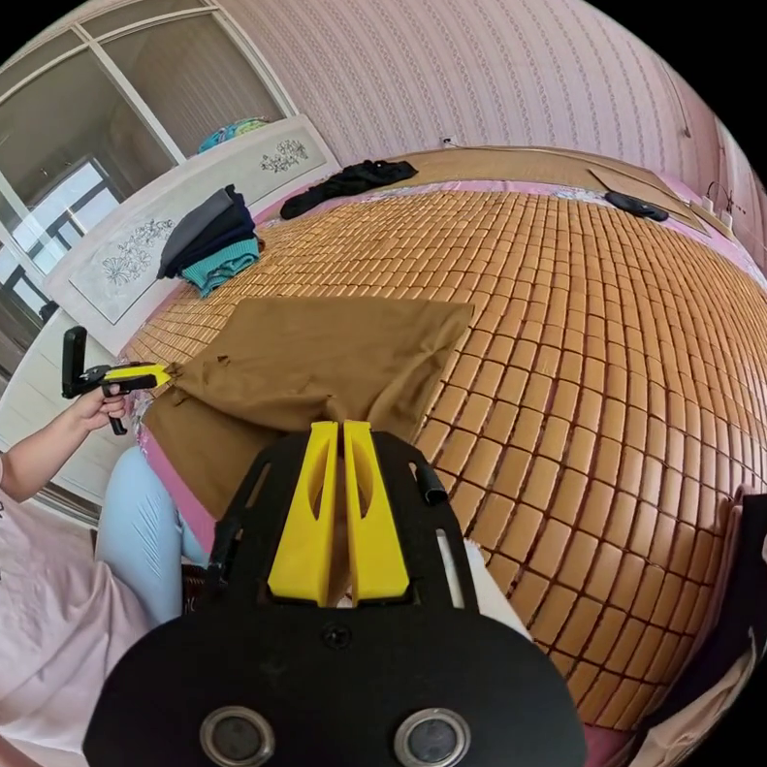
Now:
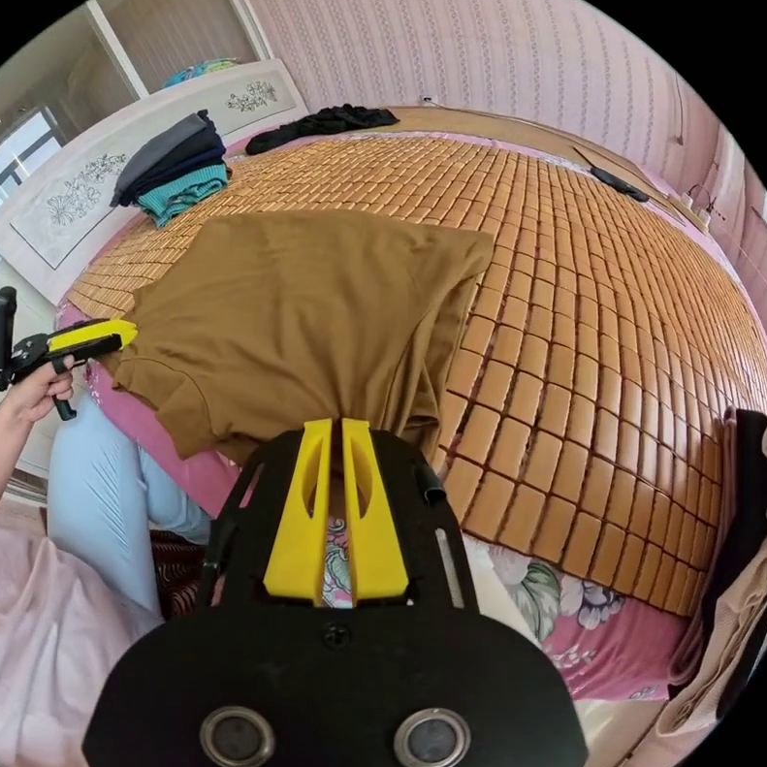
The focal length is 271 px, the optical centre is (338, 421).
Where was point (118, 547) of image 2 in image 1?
[153, 577]
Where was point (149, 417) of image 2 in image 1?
[181, 485]
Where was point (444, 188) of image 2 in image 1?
[440, 259]
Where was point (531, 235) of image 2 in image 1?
[521, 305]
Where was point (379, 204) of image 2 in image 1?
[378, 285]
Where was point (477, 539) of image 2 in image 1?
hidden
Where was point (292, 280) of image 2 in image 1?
[285, 383]
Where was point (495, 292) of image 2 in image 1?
[459, 390]
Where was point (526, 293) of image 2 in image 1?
[492, 387]
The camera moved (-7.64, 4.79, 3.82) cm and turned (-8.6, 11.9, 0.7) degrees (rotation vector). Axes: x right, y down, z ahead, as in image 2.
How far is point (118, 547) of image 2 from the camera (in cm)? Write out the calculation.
Same point in image 1: (153, 577)
Lens distortion: too large to triangulate
Depth by eye ≈ 29.8 cm
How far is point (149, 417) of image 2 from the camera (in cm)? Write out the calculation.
Same point in image 1: (181, 485)
Lens distortion: too large to triangulate
Depth by eye ≈ 24.9 cm
